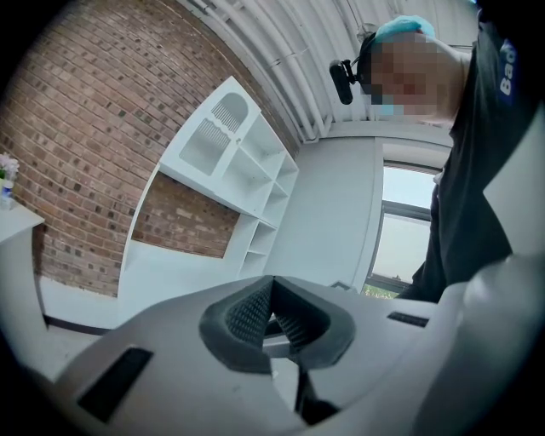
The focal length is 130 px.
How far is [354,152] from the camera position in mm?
1395

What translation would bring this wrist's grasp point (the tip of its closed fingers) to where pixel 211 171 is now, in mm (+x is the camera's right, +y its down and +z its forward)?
(-323, -277, 497)

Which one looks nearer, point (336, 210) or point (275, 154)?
point (275, 154)

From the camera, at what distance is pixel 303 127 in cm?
153.7

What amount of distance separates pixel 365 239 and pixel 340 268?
361 millimetres

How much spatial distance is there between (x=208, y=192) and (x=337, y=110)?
1.99 metres

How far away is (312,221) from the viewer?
1.34 metres

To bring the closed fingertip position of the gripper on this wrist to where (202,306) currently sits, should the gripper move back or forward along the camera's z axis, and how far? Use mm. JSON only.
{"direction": "back", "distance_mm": 53}

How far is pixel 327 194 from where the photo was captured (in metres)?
1.38

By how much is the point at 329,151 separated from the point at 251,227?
1495 mm

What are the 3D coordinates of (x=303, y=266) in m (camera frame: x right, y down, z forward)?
(0.305, 0.520, 1.212)

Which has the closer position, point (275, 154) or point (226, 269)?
point (226, 269)

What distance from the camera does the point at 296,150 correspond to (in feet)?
6.13

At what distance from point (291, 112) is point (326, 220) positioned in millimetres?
1327

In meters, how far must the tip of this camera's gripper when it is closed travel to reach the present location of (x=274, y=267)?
1.34

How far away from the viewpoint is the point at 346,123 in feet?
4.85

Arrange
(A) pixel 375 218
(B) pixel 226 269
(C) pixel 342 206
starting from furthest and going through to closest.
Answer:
1. (C) pixel 342 206
2. (A) pixel 375 218
3. (B) pixel 226 269

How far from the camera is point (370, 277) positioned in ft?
3.65

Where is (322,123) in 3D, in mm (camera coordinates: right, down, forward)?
(595, -1100, 1304)

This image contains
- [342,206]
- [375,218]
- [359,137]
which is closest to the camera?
[375,218]

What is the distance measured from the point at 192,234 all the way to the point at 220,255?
1.109 feet

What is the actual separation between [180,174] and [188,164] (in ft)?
0.21

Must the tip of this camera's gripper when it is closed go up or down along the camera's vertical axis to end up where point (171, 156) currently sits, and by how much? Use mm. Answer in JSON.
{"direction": "up", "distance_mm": 300}

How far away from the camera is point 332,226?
4.040 ft

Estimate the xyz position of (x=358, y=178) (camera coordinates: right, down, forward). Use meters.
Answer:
(0.963, -0.415, 1.273)

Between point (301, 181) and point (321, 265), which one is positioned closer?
point (321, 265)

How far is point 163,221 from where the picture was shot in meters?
0.68
